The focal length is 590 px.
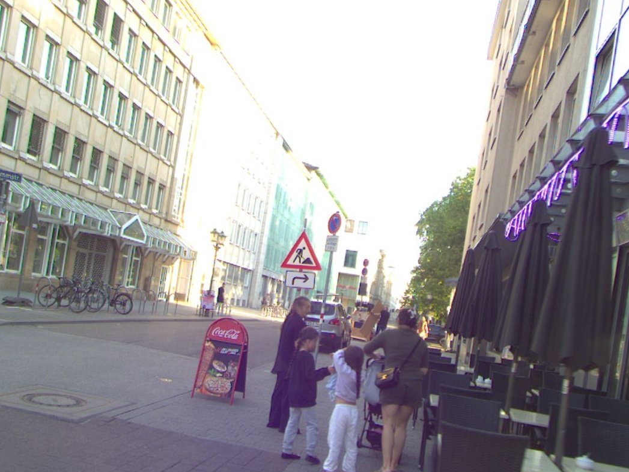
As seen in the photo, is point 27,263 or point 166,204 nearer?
point 27,263

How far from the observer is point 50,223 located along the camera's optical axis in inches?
970

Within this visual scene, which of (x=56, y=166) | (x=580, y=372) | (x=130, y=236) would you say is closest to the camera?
(x=580, y=372)

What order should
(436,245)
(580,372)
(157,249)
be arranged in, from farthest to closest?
(436,245), (157,249), (580,372)

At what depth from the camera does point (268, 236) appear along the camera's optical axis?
196 ft

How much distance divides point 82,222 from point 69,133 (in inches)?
154

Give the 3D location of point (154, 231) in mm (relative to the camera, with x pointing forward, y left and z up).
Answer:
(32460, 8874, 221)

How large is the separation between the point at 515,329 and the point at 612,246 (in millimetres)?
2045

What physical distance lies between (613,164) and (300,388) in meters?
3.08

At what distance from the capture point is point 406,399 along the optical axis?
17.9ft

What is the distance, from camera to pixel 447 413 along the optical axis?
16.8 ft

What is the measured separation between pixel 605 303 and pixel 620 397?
14.7 feet

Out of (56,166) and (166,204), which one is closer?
(56,166)

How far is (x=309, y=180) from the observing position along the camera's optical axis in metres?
74.9

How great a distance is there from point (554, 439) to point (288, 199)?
60.6 metres

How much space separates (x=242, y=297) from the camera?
176ft

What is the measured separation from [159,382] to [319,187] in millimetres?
72517

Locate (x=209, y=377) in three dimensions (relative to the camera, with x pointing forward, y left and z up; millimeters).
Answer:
(7869, 1438, -1849)

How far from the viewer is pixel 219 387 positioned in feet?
25.6

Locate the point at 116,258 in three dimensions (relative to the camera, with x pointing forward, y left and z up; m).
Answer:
(30.22, 10.33, -1.15)

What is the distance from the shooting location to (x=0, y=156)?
69.4 feet

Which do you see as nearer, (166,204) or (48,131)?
(48,131)

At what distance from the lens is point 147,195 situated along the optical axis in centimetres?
3353
